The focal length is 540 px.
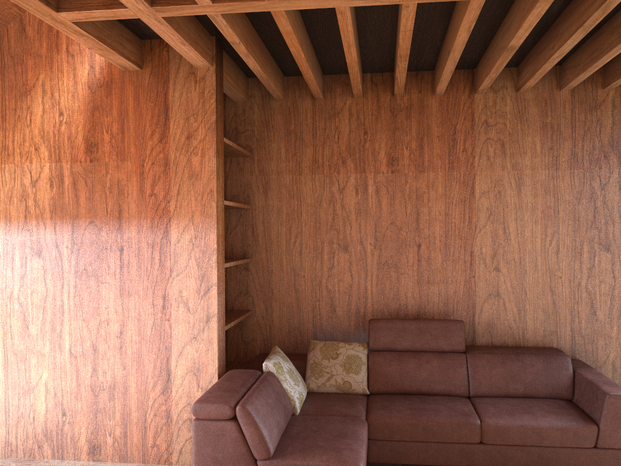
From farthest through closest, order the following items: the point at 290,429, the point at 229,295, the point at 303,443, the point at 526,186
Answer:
the point at 229,295 → the point at 526,186 → the point at 290,429 → the point at 303,443

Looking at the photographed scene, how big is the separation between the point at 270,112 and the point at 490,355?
2.25m

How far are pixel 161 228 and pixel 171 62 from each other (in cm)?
96

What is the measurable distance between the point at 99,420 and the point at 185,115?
1.85m

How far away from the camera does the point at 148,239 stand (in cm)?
312

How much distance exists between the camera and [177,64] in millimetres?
3093

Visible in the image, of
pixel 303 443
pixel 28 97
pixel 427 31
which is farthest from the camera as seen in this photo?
pixel 28 97

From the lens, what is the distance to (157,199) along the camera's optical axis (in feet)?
10.2

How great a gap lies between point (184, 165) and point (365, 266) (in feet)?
4.79

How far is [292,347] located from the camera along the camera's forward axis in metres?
3.88

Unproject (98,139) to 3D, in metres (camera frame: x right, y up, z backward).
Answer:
(-1.29, 0.56, -3.15)

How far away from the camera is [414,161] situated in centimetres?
377

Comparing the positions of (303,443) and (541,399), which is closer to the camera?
(303,443)

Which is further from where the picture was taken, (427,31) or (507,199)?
(507,199)

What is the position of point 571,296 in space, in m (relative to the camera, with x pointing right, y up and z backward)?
(1.72, -0.41, -3.66)

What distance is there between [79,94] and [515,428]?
3119 millimetres

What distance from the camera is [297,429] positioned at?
2.81 m

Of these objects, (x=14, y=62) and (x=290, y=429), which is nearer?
(x=290, y=429)

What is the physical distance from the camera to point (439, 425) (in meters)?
2.98

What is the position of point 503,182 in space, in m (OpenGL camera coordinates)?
(1.27, 0.37, -3.70)

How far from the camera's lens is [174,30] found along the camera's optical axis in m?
2.51

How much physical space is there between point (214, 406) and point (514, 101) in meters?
2.77

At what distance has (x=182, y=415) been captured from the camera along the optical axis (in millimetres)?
3107
